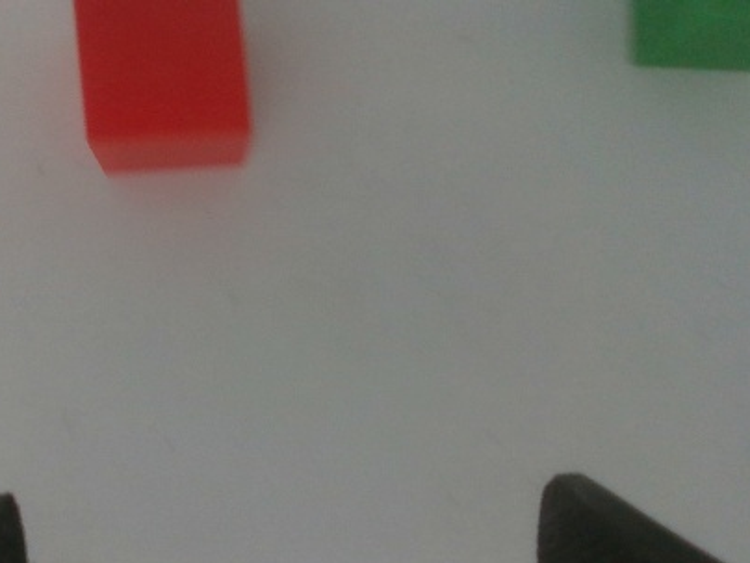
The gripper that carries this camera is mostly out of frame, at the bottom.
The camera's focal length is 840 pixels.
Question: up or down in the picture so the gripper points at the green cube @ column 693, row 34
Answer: up

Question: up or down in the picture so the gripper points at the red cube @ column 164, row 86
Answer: up

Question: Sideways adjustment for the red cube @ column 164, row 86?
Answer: left by 1.3 inches

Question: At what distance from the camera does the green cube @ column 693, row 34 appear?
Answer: 11.6 inches

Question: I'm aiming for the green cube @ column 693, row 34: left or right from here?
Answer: right

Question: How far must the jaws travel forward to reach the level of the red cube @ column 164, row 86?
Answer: 6.7 inches

